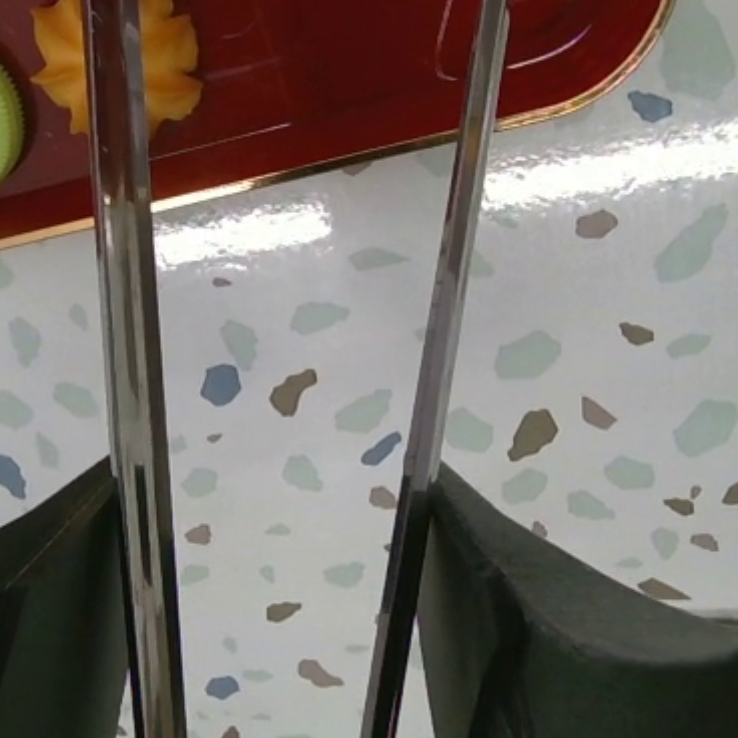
**If this photo were mirrored left to right, would the flower-shaped orange cookie end up on the right half?**
yes

**Turned upside down by a half turn, would the image show the flower-shaped orange cookie in its right half?**
yes

